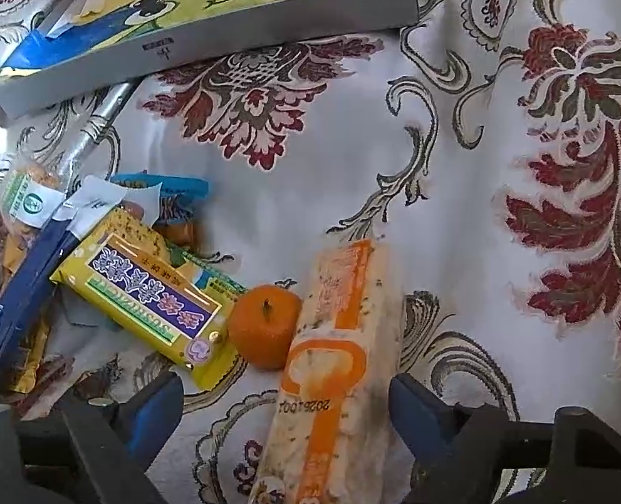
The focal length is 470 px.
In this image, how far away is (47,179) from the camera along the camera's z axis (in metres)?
0.255

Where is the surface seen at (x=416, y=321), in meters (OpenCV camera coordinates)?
(0.045, 0.029, 0.195)

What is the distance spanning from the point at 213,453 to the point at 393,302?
0.091 meters

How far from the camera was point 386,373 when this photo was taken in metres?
0.163

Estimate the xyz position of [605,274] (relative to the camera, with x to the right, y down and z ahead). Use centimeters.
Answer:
(11.6, 0.8, 15.7)

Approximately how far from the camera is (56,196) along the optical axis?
253 mm

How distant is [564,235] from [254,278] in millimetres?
154

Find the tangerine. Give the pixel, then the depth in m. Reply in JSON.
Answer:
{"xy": [264, 324], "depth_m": 0.192}

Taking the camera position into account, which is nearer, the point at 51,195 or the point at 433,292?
the point at 433,292

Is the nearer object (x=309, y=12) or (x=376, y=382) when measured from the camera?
(x=376, y=382)

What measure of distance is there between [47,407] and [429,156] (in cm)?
24.2

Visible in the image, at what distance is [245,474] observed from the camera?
157 mm

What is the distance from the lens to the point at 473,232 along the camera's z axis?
0.198m

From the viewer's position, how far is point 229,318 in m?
0.205

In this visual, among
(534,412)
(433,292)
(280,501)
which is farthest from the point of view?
(433,292)

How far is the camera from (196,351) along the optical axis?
0.209m

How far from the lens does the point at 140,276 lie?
0.224m

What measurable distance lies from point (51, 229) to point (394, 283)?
19.5 cm
